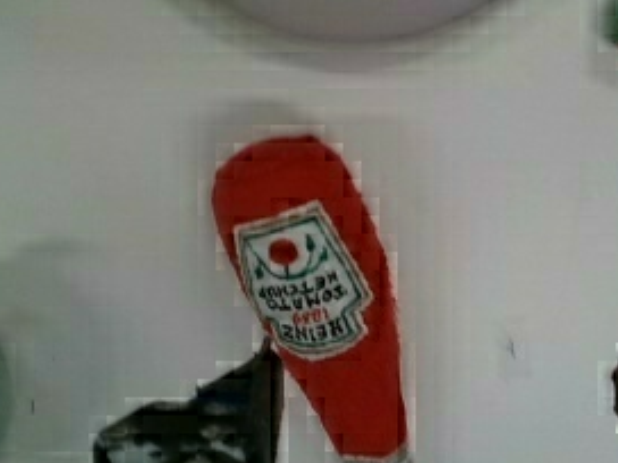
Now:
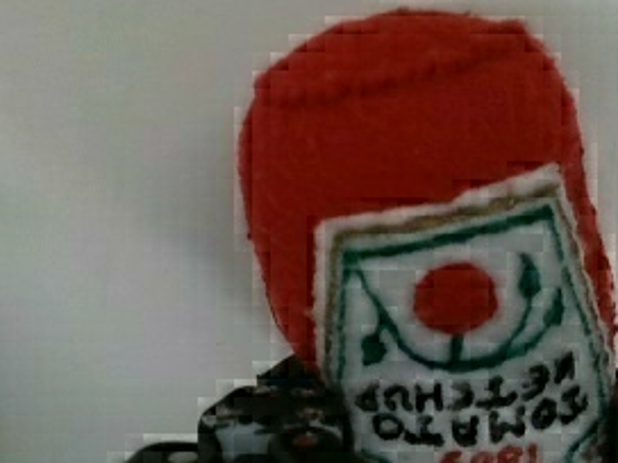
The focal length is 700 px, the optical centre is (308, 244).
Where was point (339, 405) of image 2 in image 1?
on the gripper
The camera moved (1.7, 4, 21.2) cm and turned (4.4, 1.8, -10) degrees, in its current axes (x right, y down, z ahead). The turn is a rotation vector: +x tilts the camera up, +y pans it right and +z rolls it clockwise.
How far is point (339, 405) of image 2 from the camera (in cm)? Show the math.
Same point in image 1: it moves with the camera, so can't triangulate
Estimated depth ≈ 12.6 cm
